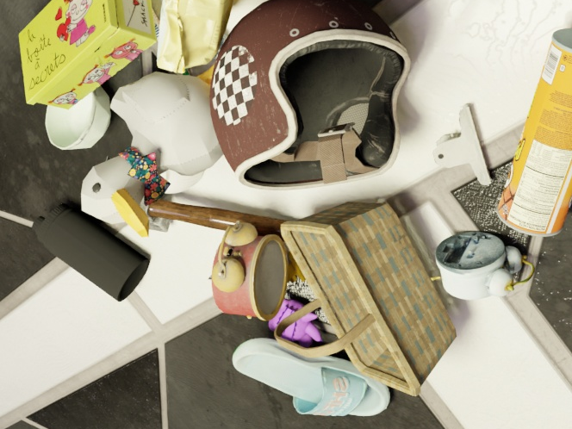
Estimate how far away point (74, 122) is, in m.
1.167
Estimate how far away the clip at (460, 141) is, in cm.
95.1
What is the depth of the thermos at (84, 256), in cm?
133.4
